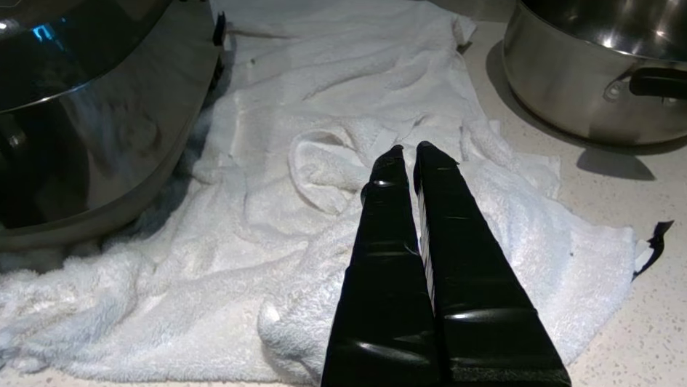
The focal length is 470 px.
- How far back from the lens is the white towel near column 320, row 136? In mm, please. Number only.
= 459
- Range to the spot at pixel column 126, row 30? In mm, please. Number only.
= 307
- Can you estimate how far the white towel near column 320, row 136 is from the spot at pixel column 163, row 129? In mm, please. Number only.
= 148
